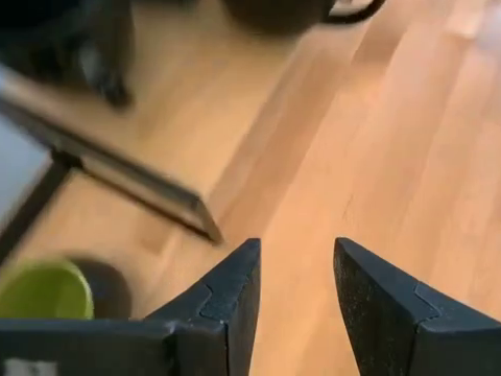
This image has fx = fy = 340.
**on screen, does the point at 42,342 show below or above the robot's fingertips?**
Below.

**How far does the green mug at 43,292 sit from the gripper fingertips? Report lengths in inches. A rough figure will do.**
12 in.

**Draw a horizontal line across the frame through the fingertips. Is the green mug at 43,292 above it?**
No.

